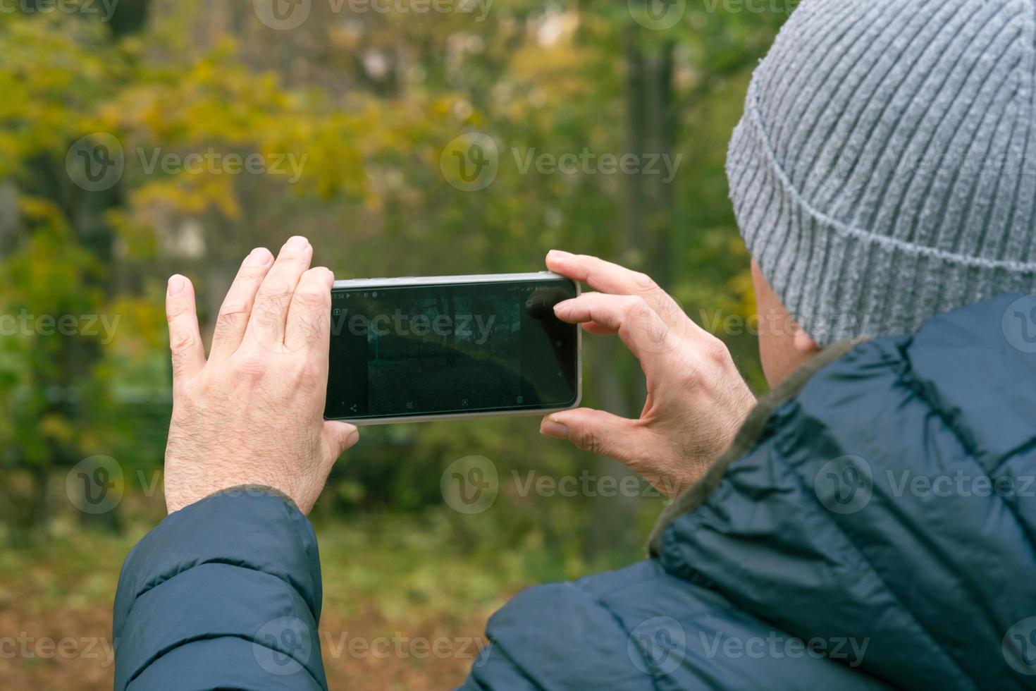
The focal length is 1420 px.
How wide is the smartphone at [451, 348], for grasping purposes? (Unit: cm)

I'd put it at 8.0 cm.

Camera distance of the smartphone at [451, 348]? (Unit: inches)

Its depth is about 32.3 in.

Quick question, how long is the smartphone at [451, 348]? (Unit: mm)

My estimate is 143 mm.

